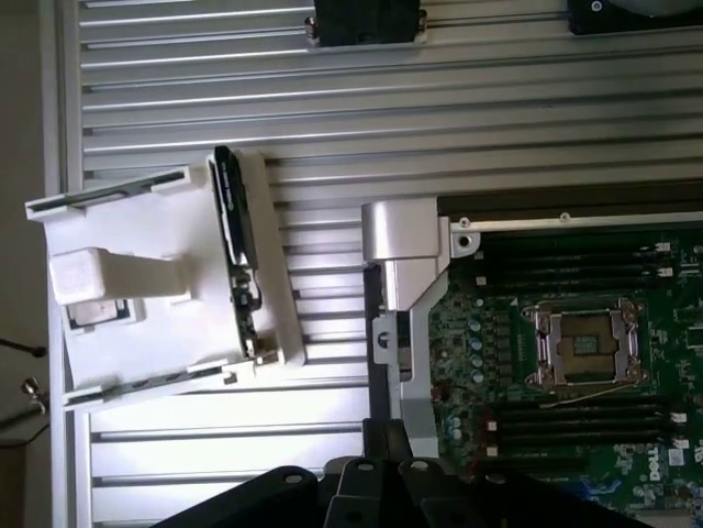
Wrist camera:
### Work out whether point (363, 512) or point (519, 345) is the more distant one.
Point (519, 345).

### Quick one: depth of point (192, 317)?
38.1 centimeters.

### Is point (181, 381) less than 70 centimeters out from the lens? (Y/N)
Y.

### I need to know: is point (18, 472) nearer the camera than point (227, 123) is? (Y/N)
N.

